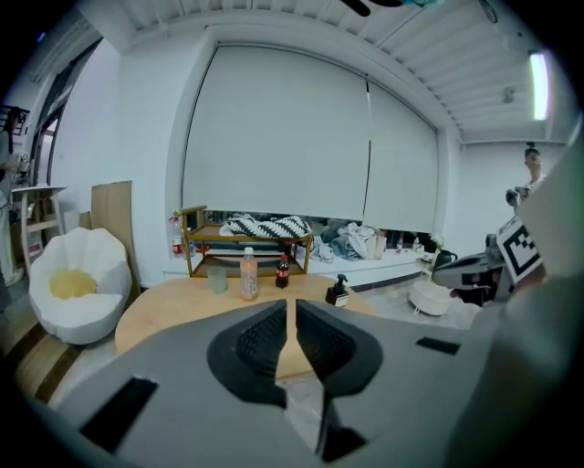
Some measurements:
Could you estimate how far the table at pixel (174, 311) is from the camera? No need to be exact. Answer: 38 cm
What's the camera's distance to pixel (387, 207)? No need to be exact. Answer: 140 cm
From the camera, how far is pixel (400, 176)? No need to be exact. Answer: 136 cm
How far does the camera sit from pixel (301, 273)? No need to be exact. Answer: 79 cm
